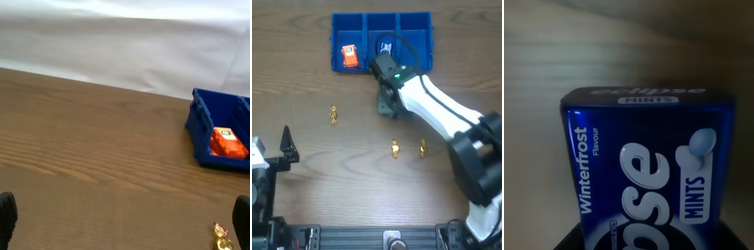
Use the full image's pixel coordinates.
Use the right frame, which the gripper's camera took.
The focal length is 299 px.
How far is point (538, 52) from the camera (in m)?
0.13
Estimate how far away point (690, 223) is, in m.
0.07
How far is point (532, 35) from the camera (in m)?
0.13
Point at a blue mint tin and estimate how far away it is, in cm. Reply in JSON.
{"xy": [650, 193], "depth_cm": 6.5}
